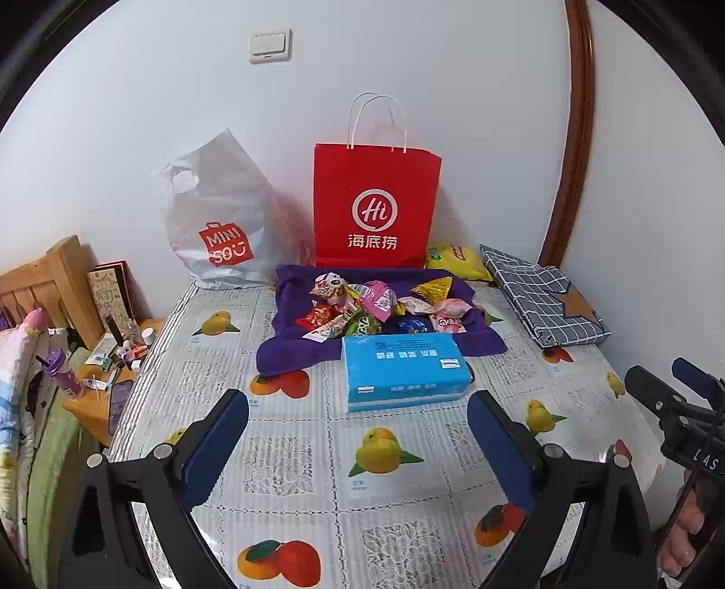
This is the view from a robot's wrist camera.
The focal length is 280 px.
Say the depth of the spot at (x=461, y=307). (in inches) 17.9 in
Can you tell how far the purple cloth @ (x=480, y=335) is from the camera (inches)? 16.5 in
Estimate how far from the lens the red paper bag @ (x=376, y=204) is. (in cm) 48.7 cm
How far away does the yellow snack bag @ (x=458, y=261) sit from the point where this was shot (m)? 0.611 m
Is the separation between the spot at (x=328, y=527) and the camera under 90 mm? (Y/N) N
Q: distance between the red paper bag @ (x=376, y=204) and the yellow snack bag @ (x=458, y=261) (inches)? 9.7 in
